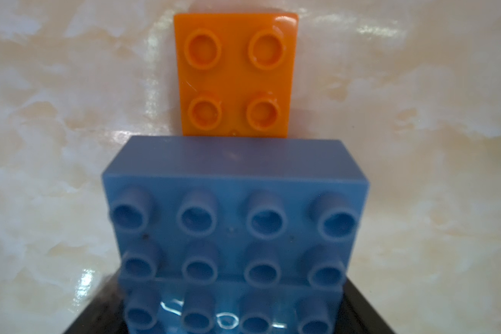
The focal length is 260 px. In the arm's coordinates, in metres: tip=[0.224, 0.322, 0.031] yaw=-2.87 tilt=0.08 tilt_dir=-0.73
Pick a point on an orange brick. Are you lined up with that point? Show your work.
Orange brick: pixel (211, 61)
Spot straight below the gripper: (225, 229)
Error right in the picture ≈ -0.004 m
Error up in the picture ≈ 0.073 m
Picture right, in the arm's axes = (cos(yaw), sin(yaw)) = (cos(-2.87), sin(-2.87)) = (-0.963, -0.268)
Picture up, in the arm's axes = (-sin(yaw), cos(yaw)) = (0.268, -0.963)
Move = error right × picture right + error up × picture up = -0.004 × (-0.963, -0.268) + 0.073 × (0.268, -0.963) = (0.023, -0.069) m
Target = tip + move = (0.224, 0.322) + (0.023, -0.069) = (0.247, 0.253) m
Length of the move = √(0.023² + (-0.069)²) = 0.073 m
Lined up (within 0.02 m)? 0.073 ≥ 0.02, so no
